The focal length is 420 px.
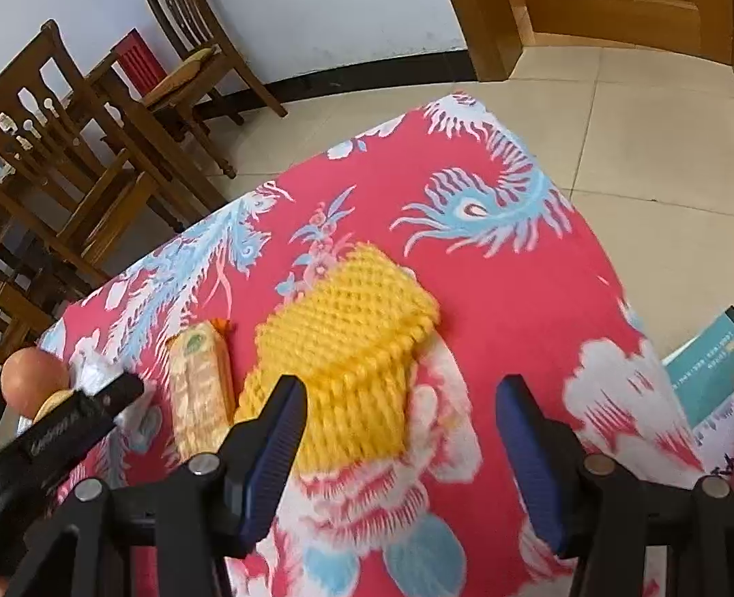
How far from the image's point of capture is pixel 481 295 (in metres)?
0.191

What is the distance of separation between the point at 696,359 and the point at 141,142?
4.745ft

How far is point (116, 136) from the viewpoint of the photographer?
0.934 m

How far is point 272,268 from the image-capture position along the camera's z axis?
270 millimetres

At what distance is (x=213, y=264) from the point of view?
307mm

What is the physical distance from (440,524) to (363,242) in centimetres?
16.0

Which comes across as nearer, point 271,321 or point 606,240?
point 271,321

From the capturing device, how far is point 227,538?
6.8 centimetres

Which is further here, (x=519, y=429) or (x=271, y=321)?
(x=271, y=321)

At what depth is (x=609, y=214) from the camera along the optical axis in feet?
2.561

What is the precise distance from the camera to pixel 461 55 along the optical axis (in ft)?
3.903

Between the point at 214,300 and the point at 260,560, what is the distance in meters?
0.176

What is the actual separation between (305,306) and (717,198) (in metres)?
0.941

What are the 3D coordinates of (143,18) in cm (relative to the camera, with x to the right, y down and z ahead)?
(-114.3, -135.1, 151.6)

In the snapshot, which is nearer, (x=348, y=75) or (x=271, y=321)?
(x=271, y=321)

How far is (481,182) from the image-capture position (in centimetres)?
22.9

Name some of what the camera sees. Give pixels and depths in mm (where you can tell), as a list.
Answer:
- foam net (346, 349)
- wrapper (199, 390): 211 mm

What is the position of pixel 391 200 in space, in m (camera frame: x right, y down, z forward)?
(0.015, -0.060, 0.254)
